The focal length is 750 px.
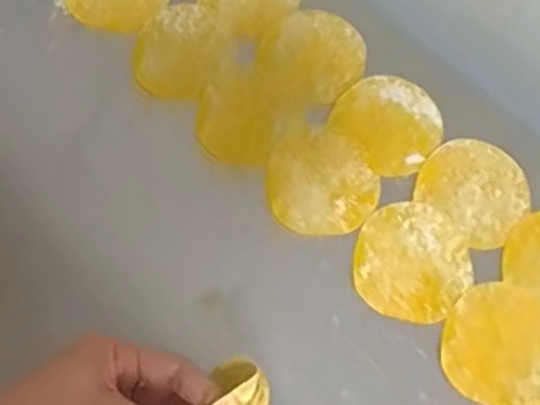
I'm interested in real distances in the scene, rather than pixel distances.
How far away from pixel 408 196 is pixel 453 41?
13.7cm

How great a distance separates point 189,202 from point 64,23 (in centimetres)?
17.5

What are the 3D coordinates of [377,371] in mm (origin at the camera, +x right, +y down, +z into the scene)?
(67, 109, 534)

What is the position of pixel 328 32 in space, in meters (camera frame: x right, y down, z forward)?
(0.046, -0.136, 0.607)

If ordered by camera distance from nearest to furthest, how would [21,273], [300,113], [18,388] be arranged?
[18,388] → [21,273] → [300,113]

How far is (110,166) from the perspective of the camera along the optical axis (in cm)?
53.9

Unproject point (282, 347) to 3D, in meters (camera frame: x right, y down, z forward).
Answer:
(0.005, 0.094, 0.523)

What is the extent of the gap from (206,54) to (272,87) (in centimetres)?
5.7

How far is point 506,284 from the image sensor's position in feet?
1.871

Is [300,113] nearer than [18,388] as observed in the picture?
No

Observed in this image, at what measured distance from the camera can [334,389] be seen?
525 millimetres

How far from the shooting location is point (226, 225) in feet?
1.785

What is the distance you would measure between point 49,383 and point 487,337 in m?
0.318

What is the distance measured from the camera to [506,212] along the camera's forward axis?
1.925ft

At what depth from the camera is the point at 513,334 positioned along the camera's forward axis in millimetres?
559

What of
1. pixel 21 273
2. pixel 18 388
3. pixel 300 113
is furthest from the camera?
pixel 300 113

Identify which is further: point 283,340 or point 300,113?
point 300,113

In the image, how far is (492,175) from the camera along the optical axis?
59.5cm

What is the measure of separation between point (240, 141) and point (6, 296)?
0.661 ft

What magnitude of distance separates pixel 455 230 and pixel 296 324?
0.449 feet

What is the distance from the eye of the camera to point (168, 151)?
1.809ft

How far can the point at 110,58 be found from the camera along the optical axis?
0.563 metres

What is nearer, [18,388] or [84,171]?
[18,388]
